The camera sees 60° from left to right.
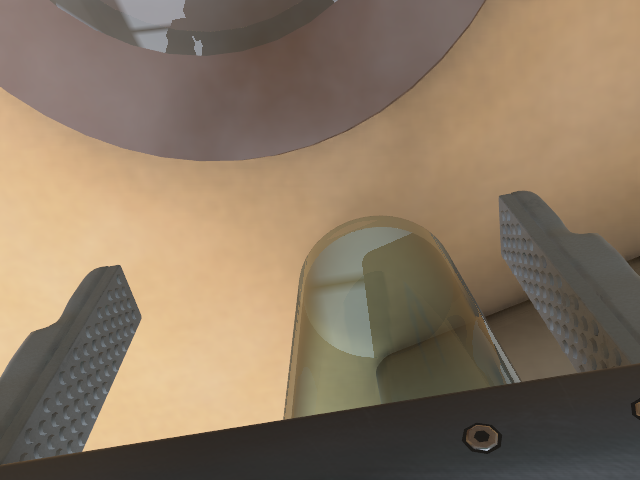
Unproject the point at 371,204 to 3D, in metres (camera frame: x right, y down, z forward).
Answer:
(0.021, -0.015, 0.228)

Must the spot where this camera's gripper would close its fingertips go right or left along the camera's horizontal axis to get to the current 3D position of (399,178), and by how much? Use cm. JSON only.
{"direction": "right", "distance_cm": 3.5}

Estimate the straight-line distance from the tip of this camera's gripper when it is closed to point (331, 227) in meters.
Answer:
0.069

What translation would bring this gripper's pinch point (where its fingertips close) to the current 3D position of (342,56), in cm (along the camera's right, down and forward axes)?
(0.9, -6.2, 0.7)

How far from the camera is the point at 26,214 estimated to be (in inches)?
8.86

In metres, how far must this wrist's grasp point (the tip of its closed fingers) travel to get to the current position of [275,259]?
0.076

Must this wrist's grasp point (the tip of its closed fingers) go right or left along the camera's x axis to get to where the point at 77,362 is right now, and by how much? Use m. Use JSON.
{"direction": "left", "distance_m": 0.055}

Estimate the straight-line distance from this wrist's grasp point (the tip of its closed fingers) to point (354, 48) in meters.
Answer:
0.066

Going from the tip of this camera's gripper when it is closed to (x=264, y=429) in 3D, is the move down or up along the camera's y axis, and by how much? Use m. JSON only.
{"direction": "down", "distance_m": 0.021}

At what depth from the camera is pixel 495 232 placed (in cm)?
23.6

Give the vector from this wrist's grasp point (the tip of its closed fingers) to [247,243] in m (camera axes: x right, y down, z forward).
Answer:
(-0.028, -0.004, 0.070)

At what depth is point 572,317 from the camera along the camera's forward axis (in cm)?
11.4

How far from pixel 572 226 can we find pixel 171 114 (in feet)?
0.555

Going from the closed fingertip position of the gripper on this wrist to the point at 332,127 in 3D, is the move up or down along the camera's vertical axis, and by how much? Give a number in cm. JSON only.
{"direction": "up", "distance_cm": 4.3}

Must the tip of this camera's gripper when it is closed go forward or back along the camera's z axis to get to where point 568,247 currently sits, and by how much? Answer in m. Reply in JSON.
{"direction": "back", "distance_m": 0.041}

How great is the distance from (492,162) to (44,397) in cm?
17.7

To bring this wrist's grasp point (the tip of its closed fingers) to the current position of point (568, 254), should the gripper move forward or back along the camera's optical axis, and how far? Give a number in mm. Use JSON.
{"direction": "back", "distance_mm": 43}

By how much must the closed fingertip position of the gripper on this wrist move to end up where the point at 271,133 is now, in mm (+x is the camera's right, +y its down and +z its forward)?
(-13, -41, 17)

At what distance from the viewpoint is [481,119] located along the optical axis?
0.699ft
